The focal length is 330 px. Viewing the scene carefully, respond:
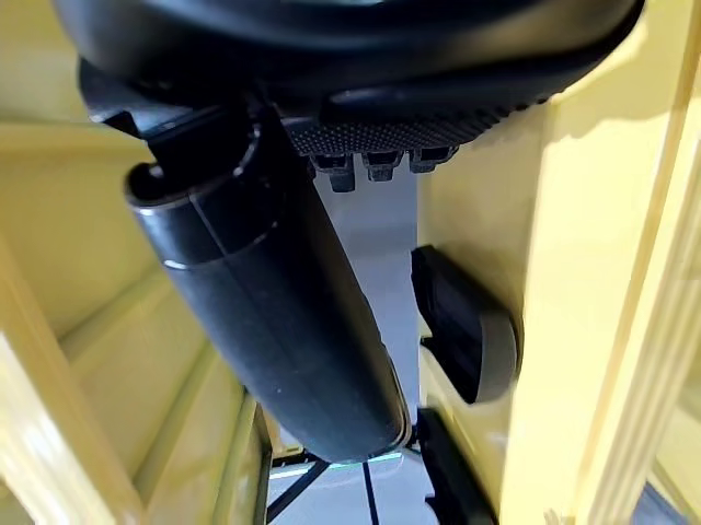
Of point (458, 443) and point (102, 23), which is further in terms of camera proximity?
point (458, 443)

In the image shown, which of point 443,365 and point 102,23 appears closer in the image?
point 102,23

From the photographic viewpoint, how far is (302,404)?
80 mm

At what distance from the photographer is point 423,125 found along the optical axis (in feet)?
0.208

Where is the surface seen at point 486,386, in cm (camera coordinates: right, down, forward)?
(14.7, 12.3, 35.6)

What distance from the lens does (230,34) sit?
42 millimetres

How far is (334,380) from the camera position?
79mm

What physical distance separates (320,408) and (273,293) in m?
0.038

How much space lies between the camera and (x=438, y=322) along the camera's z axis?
47.3 centimetres

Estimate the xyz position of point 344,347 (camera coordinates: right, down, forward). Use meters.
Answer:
(-0.001, 0.017, 0.075)

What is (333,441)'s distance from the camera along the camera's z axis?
8.9cm

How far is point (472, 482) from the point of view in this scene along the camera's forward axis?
50.1 cm

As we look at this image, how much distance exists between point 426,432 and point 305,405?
609 mm

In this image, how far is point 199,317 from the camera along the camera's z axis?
65 millimetres

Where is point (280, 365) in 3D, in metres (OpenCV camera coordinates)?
(-0.015, 0.020, 0.072)

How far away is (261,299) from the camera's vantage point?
0.198 feet

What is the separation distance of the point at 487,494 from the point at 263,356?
0.544 metres

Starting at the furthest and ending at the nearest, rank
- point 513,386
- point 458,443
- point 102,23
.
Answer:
point 458,443
point 513,386
point 102,23

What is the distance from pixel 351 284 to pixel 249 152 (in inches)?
1.43

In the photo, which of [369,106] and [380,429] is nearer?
[369,106]

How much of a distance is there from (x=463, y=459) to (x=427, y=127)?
0.602 metres

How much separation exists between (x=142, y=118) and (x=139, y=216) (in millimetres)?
14

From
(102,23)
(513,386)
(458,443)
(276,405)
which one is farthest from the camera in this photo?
(458,443)
